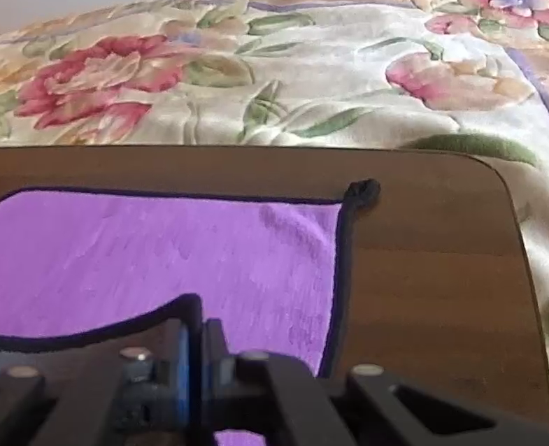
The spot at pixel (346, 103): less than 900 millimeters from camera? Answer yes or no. yes
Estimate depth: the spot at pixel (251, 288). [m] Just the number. 0.291
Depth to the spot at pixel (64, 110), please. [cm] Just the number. 58.0
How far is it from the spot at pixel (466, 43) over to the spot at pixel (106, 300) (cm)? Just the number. 55.0
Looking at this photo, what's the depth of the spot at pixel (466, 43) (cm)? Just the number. 61.2
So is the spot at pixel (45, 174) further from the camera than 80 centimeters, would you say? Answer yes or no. no
